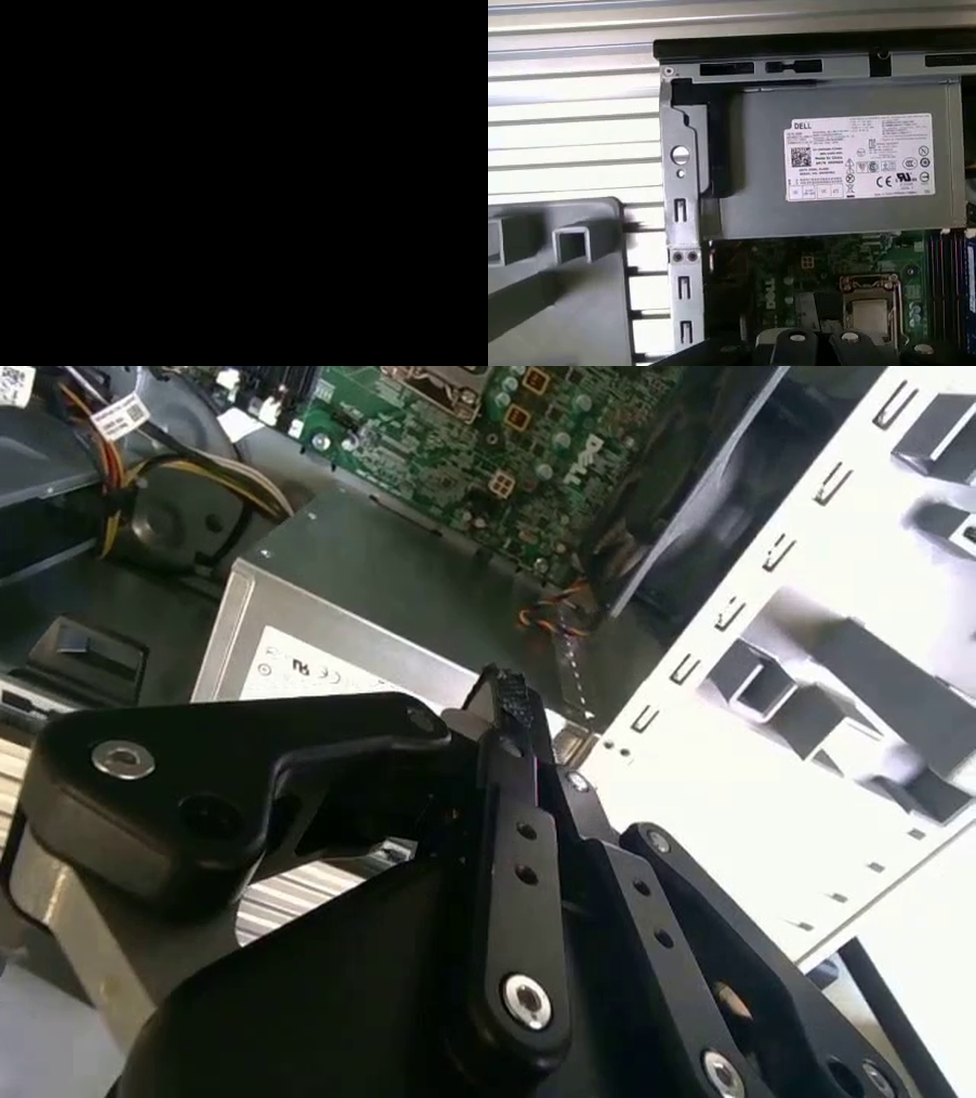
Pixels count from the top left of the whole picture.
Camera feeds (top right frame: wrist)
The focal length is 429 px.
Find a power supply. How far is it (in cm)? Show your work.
Location: (845, 173)
Edges: (731, 158), (962, 150)
Size in pixels = √((962 − 731)² + (158 − 150)²) = 231 px
True size ≈ 12.1 cm
Distance = focal length × true size / size in pixels = 429 × 12.1 / 231 = 22.5 cm
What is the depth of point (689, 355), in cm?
10.3
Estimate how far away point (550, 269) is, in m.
0.375
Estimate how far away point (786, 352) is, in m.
0.106
